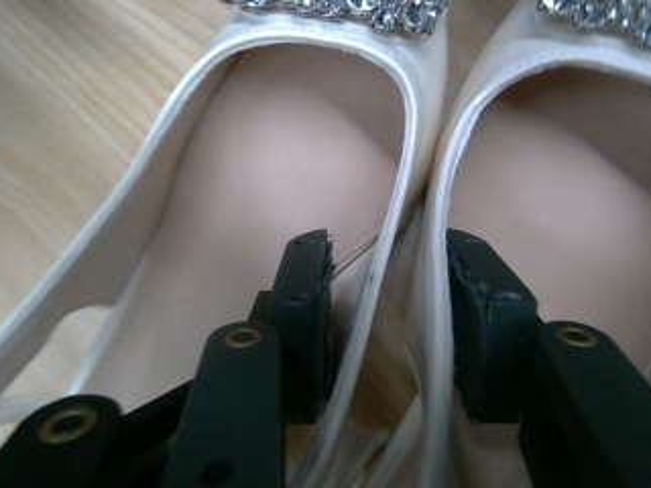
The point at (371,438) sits 118 millimeters from the camera.
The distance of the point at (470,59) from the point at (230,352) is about 123 millimeters.
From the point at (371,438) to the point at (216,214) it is 82 millimeters.
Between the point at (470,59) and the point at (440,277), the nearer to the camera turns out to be the point at (440,277).
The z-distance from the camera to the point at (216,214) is 144 millimeters.
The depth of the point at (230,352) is 69 millimeters.
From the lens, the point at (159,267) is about 145 millimeters away.
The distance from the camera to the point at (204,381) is 63 millimeters.
